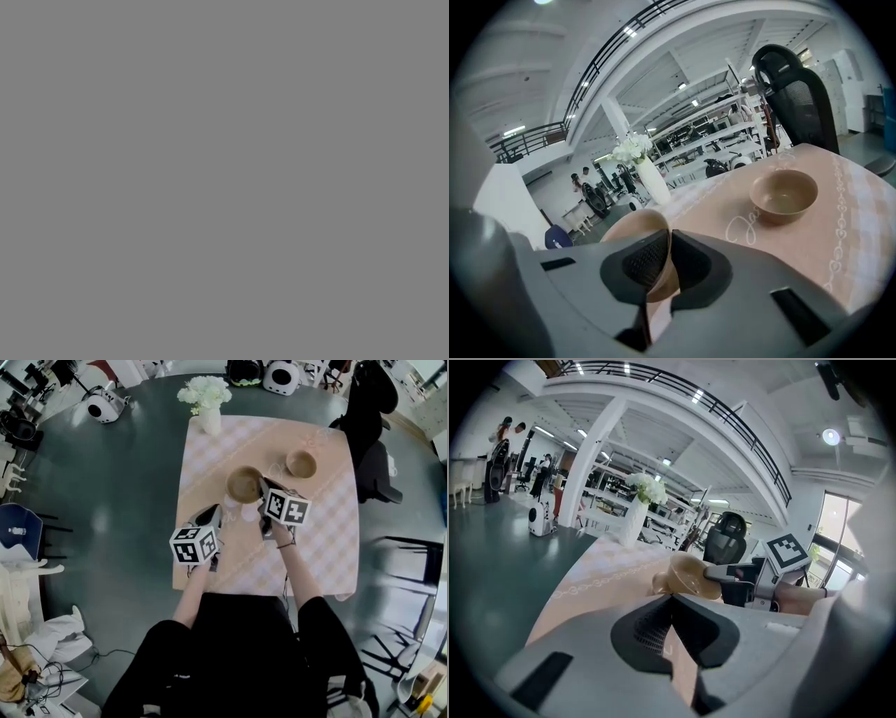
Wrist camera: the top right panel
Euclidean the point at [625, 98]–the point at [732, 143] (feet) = 9.4
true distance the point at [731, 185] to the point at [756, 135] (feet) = 8.0
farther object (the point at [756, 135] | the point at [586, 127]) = point at [586, 127]
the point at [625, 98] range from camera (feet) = 7.5
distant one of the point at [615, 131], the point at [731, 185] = point at [615, 131]
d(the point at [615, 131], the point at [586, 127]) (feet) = 4.5
